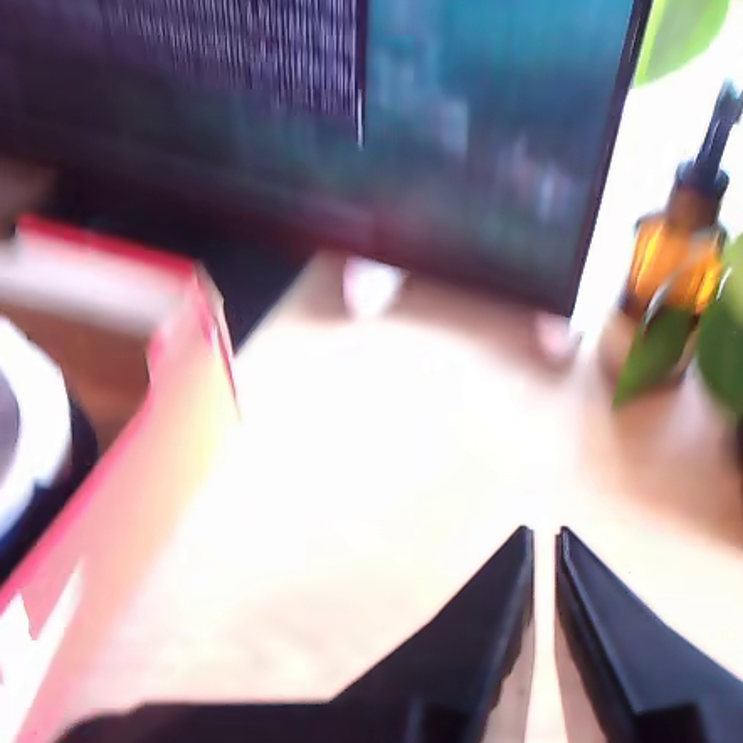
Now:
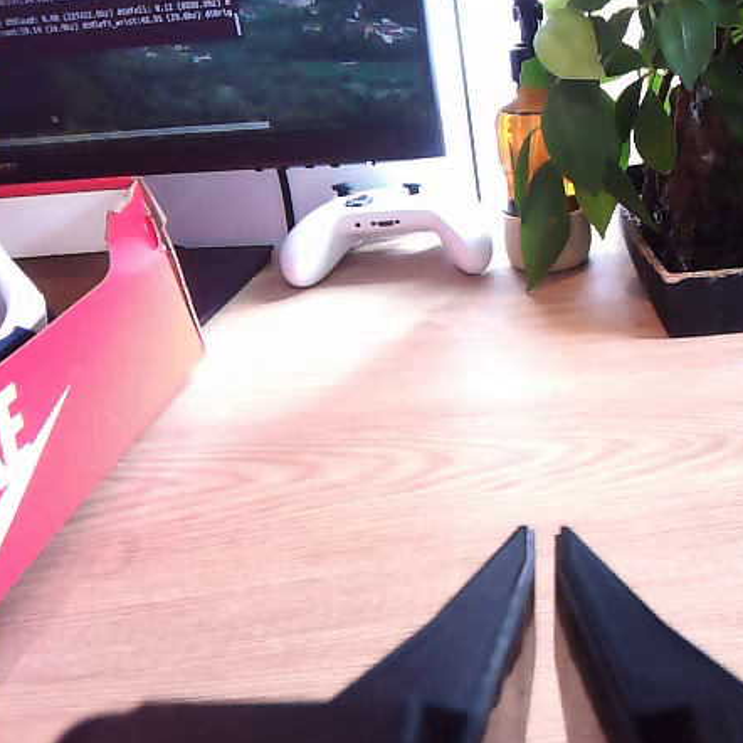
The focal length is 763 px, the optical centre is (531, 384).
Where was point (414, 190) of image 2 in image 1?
hidden
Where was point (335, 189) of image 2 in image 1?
hidden
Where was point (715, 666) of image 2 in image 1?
on the gripper
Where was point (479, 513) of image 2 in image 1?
out of view
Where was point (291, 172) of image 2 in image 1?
hidden
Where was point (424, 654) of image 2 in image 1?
on the gripper
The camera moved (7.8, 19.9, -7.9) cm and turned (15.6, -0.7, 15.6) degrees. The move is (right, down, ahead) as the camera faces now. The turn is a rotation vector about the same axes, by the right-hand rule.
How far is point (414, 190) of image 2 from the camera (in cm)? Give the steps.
In image 1: hidden, so can't triangulate
Estimated depth ≈ 59.4 cm
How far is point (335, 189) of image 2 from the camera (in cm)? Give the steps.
In image 1: hidden, so can't triangulate
Estimated depth ≈ 61.9 cm
